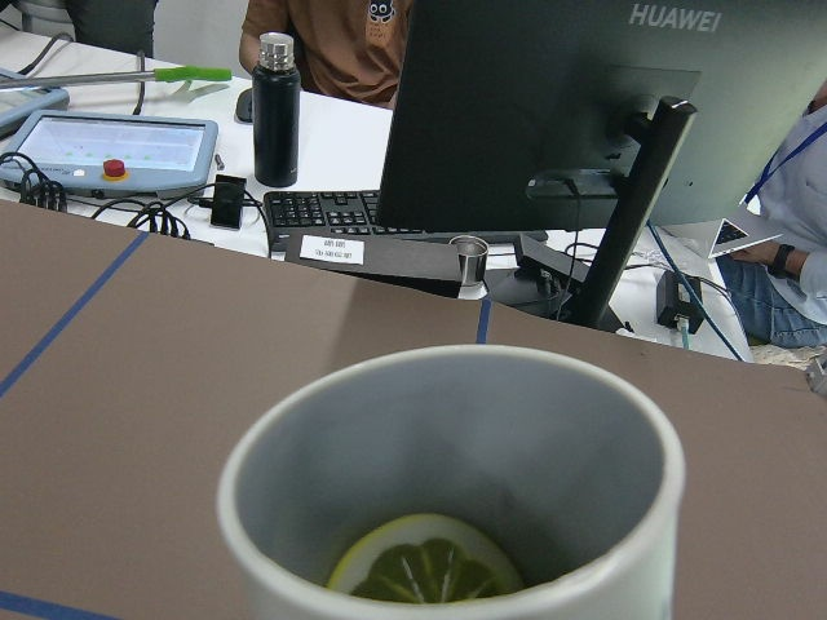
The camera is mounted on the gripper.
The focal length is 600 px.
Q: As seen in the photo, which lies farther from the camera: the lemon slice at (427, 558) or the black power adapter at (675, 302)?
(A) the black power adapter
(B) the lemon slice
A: A
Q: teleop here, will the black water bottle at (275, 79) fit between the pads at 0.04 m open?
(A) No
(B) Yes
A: A
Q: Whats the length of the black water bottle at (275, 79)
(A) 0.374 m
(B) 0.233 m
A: B
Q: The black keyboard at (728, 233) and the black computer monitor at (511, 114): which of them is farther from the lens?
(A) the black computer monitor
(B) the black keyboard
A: B
